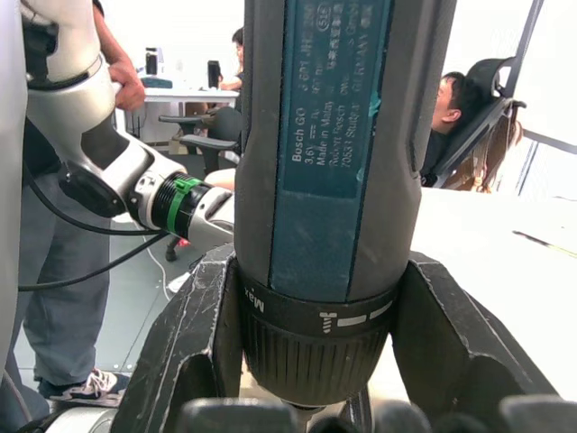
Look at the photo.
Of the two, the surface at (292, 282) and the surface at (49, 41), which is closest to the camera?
the surface at (292, 282)
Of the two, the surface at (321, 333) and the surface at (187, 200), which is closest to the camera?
the surface at (321, 333)
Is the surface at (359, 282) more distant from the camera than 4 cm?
yes
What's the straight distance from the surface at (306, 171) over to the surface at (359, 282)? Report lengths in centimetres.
2.3 cm
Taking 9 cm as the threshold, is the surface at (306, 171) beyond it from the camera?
no
